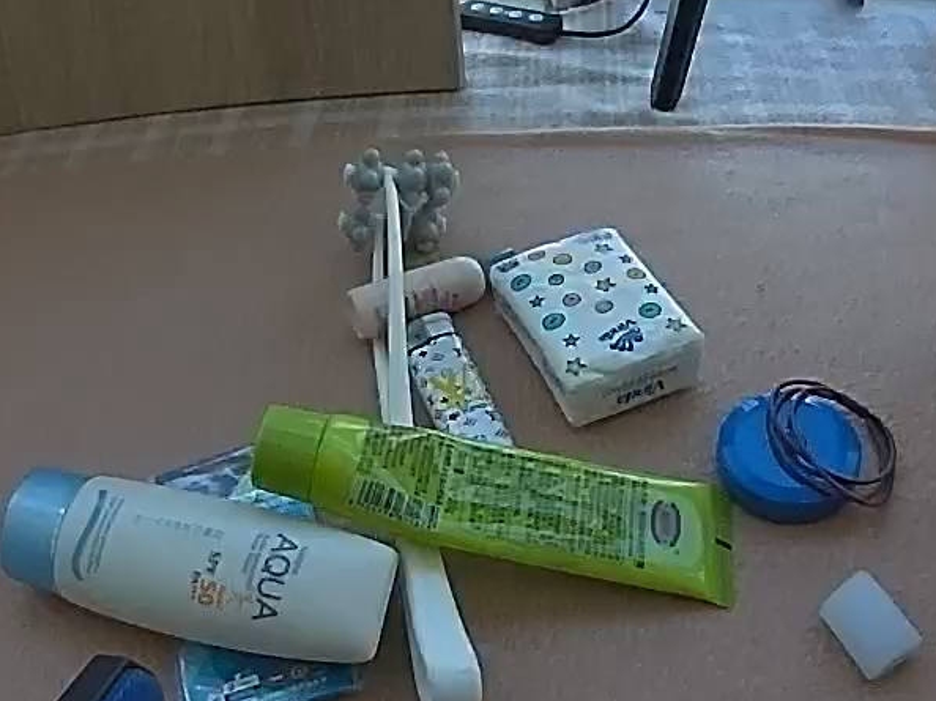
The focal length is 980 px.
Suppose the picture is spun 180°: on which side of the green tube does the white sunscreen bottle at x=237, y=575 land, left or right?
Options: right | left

right

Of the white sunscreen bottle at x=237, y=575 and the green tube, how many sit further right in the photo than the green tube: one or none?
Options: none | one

none

